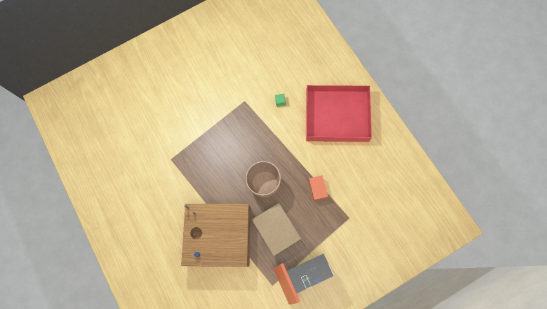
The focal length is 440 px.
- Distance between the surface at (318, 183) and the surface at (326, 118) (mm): 198
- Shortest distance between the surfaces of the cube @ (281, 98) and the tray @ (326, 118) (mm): 59
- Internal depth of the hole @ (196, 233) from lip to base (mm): 29
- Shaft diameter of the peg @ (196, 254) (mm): 12
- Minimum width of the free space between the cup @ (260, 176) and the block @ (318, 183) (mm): 78
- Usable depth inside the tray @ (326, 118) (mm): 39
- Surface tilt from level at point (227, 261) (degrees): 0
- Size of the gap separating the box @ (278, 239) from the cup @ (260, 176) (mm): 27
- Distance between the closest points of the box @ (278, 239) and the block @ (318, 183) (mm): 84
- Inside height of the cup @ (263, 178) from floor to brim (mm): 73
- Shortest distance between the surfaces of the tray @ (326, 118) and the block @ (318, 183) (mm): 104
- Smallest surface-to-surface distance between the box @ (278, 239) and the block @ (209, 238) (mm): 6
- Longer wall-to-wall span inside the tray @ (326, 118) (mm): 174
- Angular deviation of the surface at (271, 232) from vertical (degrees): 90
